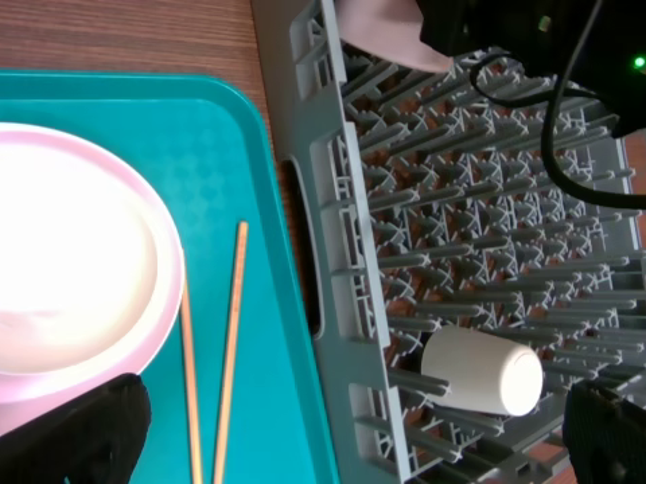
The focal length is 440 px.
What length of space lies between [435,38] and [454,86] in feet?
0.71

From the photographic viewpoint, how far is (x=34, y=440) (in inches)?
2.65

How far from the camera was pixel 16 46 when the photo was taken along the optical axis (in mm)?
308

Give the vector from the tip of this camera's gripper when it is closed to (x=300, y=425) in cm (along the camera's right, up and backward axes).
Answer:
(-2.5, -12.3, -27.9)

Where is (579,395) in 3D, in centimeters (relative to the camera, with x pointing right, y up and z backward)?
(5.3, -3.2, -8.6)

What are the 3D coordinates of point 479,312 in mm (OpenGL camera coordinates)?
(158, -71, -429)

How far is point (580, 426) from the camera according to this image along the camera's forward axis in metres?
0.09

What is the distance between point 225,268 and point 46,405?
144mm

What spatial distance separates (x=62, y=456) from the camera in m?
0.07

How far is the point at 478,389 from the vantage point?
0.35 m

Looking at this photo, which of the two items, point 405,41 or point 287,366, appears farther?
point 287,366

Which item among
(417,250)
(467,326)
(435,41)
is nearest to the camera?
(435,41)

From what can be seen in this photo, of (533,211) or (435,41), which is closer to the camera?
(435,41)

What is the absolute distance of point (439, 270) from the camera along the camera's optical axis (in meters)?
0.43

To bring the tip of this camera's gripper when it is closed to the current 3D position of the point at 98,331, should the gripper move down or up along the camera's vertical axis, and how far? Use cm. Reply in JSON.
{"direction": "down", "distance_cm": 2.6}

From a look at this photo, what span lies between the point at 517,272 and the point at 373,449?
286mm

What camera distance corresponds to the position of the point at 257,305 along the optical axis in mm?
365

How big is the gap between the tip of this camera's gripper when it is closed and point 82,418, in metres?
0.05

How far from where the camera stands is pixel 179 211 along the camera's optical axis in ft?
1.13

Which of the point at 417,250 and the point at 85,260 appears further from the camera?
the point at 417,250

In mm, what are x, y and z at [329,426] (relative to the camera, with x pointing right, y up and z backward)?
(6, -157, -370)

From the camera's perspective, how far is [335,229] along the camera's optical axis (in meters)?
0.34

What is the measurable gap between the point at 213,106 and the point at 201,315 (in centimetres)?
16.8

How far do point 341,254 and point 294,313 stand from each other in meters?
0.07

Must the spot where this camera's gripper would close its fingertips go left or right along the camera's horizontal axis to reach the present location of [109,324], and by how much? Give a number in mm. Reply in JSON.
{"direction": "left", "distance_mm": 151}

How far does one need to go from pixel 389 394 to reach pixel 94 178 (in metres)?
0.25

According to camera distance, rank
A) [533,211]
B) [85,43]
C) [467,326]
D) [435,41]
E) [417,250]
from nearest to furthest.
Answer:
[435,41] < [85,43] < [417,250] < [467,326] < [533,211]
